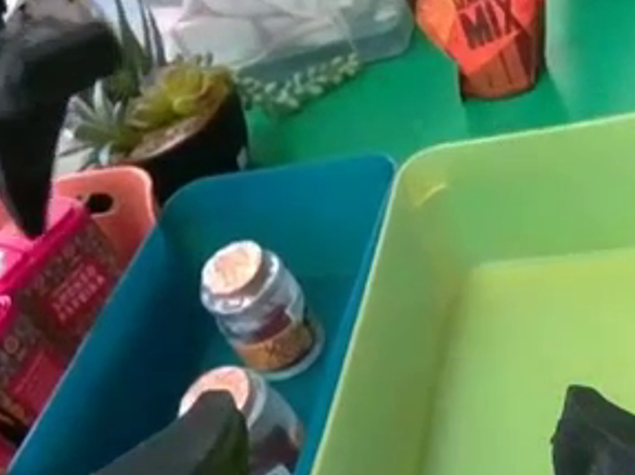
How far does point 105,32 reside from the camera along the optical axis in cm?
29.2

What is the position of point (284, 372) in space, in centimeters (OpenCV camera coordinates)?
(-1.6, 6.5, 34.1)

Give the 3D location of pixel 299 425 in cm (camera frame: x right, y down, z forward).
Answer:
(-0.7, 7.9, 29.4)

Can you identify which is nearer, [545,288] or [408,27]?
[545,288]

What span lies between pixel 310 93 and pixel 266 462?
33.3 cm

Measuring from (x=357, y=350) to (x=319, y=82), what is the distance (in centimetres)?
33.0

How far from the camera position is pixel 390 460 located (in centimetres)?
26.0

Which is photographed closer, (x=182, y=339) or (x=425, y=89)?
(x=182, y=339)

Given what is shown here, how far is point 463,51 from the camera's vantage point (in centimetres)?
43.7

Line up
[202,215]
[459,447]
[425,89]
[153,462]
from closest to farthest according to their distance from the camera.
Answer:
[153,462] → [459,447] → [202,215] → [425,89]

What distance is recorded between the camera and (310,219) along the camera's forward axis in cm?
36.9

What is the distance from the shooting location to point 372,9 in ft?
1.77

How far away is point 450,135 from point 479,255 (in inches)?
4.84

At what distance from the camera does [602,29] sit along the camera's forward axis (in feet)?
1.54

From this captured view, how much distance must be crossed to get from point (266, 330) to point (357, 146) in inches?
7.45

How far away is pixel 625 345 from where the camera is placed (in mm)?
290

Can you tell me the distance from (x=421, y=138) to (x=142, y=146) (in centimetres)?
17.4

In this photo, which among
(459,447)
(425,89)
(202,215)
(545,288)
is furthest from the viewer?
(425,89)

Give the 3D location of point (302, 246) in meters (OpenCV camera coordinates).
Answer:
(-0.008, 0.005, 0.381)

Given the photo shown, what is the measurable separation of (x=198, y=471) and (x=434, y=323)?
0.25 meters

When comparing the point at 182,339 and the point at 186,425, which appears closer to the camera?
the point at 186,425

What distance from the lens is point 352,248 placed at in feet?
1.23

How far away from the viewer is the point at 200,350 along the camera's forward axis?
14.90 inches
